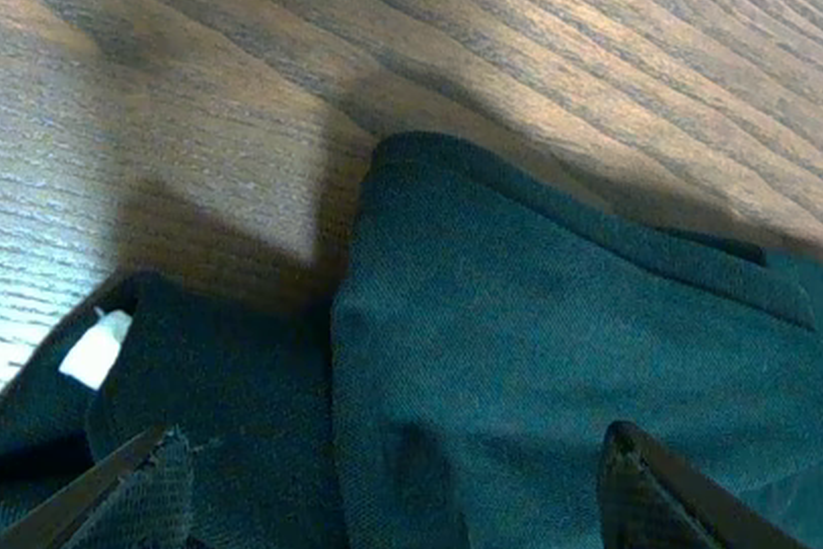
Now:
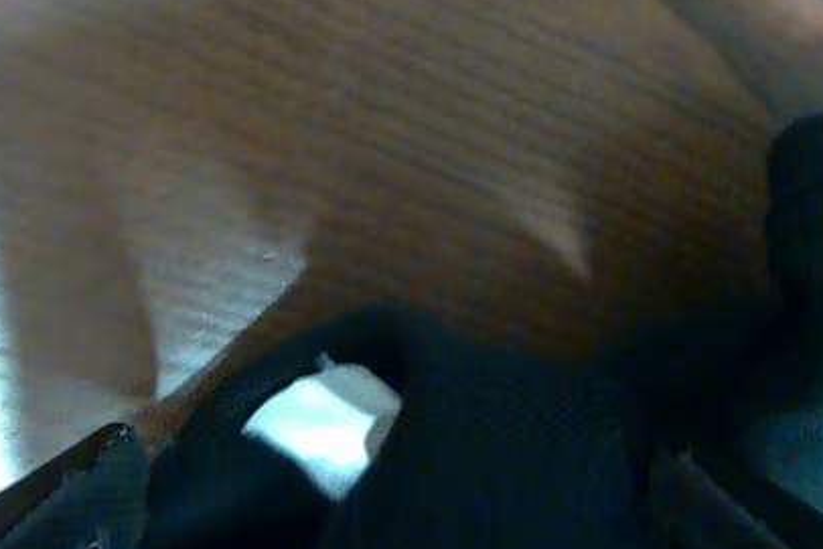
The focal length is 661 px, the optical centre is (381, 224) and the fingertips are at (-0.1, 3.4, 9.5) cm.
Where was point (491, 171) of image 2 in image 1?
[207, 195]
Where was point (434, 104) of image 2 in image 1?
[164, 158]
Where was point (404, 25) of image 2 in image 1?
[137, 114]
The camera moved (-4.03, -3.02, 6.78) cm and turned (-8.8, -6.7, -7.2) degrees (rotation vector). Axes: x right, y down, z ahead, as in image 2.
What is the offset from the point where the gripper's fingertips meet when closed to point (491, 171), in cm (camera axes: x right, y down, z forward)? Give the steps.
Same point in image 1: (207, 195)
Lens distortion: small
Corrected for the turn = (207, 195) rotated by (8.8, 6.7, 7.2) degrees = (296, 77)
Disparity in x = 296 - 491 = -195 px
Pixels from centre = 296 - 381 = -85 px
Depth = (focal length × move right - pixels from centre × move ahead) / disparity = (661 × (-4.03) - (-85) × 6.78) / (-195) = (-2663.83 - (-576.3)) / (-195) = -2087.53 / (-195) = 10.7 cm
Right of the camera = (x - centre x) × depth / focal length = (491 - 381) × 10.7 / 661 = 1.8 cm
Down from the camera = (y - centre y) × depth / focal length = (171 - 224) × 10.7 / 661 = -0.9 cm
Offset = (right, down, depth) - fingertips = (1.8, -0.9, 10.7) - (-0.1, 3.4, 9.5) = (1.9, -4.3, 1.2) cm
Between the fingers? no
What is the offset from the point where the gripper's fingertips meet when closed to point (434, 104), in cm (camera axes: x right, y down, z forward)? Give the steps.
Same point in image 1: (164, 158)
Lens distortion: small
Corrected for the turn = (164, 158) rotated by (8.8, 6.7, 7.2) degrees = (258, 35)
Disparity in x = 258 - 434 = -176 px
Pixels from centre = 258 - 381 = -123 px
Depth = (focal length × move right - pixels from centre × move ahead) / disparity = (661 × (-4.03) - (-123) × 6.78) / (-176) = (-2663.83 - (-833.94)) / (-176) = -1829.89 / (-176) = 10.4 cm
Right of the camera = (x - centre x) × depth / focal length = (434 - 381) × 10.4 / 661 = 0.8 cm
Down from the camera = (y - centre y) × depth / focal length = (104 - 224) × 10.4 / 661 = -1.9 cm
Offset = (right, down, depth) - fingertips = (0.8, -1.9, 10.4) - (-0.1, 3.4, 9.5) = (0.9, -5.3, 0.9) cm
Between the fingers? no
